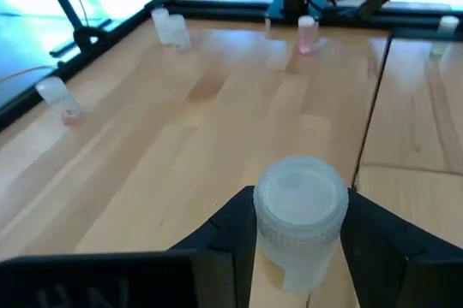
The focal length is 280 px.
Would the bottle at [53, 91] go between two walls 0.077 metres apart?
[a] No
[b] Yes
b
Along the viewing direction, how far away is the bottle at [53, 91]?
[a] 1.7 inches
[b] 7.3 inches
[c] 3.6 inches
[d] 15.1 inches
d
